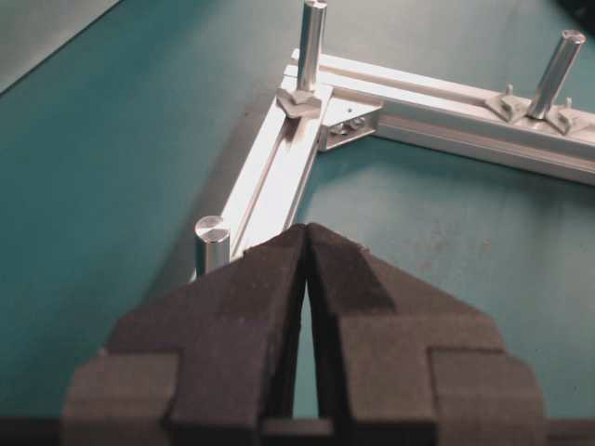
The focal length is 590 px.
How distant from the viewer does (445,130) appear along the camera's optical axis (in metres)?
0.357

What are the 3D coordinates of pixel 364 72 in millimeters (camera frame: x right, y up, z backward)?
(48, 91, -365)

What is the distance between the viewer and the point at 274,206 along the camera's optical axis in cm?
28.5

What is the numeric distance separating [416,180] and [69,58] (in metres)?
0.243

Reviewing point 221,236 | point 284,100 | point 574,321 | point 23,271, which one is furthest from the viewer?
point 284,100

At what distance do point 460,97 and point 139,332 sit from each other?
1.052ft

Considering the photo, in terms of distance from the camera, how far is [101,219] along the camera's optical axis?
0.304 m

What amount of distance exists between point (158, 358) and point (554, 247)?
11.75 inches

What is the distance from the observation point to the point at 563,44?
12.11 inches

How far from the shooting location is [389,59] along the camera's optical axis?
1.401ft

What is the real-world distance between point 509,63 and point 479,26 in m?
0.053

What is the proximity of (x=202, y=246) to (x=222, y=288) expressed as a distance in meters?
0.116

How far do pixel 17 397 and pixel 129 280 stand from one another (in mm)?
41

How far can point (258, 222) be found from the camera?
0.914 feet

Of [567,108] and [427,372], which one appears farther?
[567,108]

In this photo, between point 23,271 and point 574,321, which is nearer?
point 574,321

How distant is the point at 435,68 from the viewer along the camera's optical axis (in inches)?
16.74

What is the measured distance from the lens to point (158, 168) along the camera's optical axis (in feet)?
1.091

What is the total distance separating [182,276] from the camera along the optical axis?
283 mm

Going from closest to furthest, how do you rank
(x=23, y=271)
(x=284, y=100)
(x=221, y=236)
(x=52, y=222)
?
1. (x=221, y=236)
2. (x=23, y=271)
3. (x=52, y=222)
4. (x=284, y=100)

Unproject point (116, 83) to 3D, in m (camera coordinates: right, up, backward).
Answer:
(-0.110, 0.088, -0.382)

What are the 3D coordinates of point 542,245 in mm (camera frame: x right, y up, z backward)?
(138, -14, -319)

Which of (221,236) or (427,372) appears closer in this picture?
(427,372)
